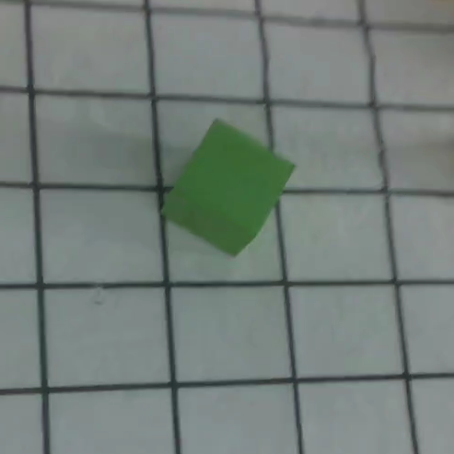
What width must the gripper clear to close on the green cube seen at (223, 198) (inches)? About 1.4 inches
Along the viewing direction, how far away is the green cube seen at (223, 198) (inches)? About 12.2 inches
